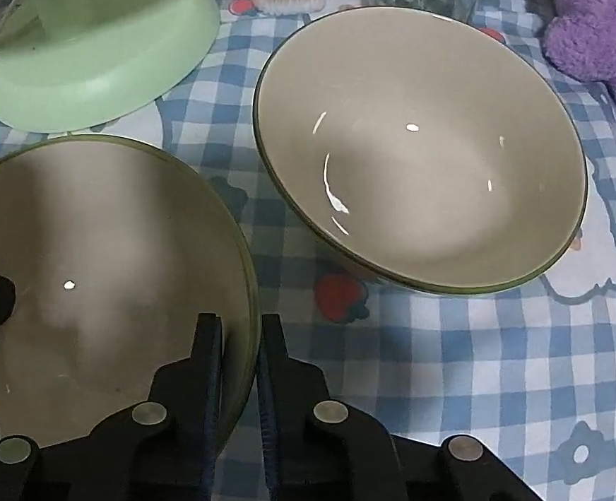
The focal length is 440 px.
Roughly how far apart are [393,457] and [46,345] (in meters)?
0.136

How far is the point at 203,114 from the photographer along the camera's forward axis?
221 millimetres

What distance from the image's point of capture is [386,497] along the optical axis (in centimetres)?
6.1

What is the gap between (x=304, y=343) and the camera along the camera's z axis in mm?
176

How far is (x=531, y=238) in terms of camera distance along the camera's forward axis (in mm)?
139

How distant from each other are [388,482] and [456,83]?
16.3 centimetres

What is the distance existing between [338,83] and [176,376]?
0.426ft

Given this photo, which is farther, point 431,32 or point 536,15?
point 536,15

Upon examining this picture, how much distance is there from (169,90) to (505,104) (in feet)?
0.585

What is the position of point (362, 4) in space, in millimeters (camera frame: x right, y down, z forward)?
(44, -172, 273)

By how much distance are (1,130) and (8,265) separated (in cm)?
13.2

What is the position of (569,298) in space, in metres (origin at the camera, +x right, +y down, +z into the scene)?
(0.133, 0.026, 0.191)

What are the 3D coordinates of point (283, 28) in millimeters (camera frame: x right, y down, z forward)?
(-12, -142, 254)

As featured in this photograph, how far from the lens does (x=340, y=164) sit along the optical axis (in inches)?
6.92

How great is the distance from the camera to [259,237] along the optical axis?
0.635ft

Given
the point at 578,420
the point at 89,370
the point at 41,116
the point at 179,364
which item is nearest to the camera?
the point at 179,364

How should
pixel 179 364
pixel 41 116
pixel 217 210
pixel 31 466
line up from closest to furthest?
pixel 31 466
pixel 179 364
pixel 217 210
pixel 41 116

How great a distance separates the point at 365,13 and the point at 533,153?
90mm

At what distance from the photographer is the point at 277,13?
26.0 cm

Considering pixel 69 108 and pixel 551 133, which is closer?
pixel 551 133

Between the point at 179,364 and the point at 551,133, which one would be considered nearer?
the point at 179,364

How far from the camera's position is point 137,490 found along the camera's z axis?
2.41 inches

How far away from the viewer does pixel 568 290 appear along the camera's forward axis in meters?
0.192
